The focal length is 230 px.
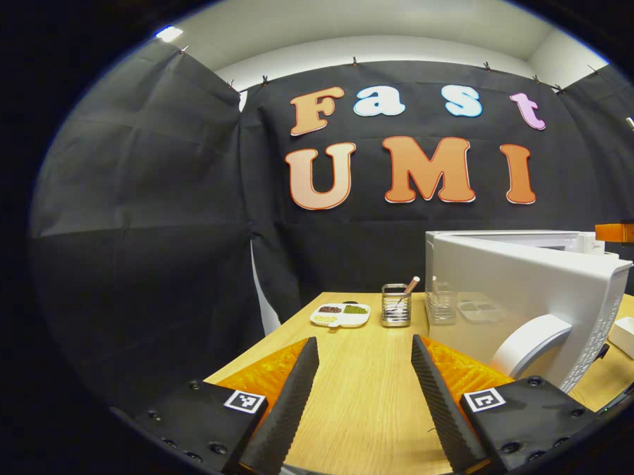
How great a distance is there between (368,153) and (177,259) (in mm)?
837

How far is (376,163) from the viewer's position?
2.737 feet

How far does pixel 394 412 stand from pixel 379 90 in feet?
4.21

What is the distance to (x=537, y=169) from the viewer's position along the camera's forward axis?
566 mm

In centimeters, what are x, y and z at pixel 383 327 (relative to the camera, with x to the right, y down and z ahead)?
(16.4, 26.7, 52.1)

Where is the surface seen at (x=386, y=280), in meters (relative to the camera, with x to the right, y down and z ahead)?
(0.285, 0.206, 0.888)

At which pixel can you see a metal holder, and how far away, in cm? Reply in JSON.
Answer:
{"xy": [395, 305], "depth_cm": 54.1}

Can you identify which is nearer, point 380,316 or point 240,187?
point 380,316

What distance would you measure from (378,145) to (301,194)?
39.9cm

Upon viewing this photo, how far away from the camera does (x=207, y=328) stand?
28.88 inches

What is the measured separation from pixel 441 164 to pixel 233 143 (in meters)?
0.95

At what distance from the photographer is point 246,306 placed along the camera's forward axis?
0.97m

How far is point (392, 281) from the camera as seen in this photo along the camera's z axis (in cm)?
87.9

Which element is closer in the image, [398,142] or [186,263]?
[186,263]

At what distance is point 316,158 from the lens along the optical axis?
91.0 centimetres

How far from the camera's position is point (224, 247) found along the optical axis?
2.810 ft

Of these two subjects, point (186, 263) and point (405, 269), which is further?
point (405, 269)

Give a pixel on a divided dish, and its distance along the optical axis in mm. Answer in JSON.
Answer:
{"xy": [340, 315], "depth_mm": 602}

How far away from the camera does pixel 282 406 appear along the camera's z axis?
0.225 feet

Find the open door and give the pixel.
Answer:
(529, 291)
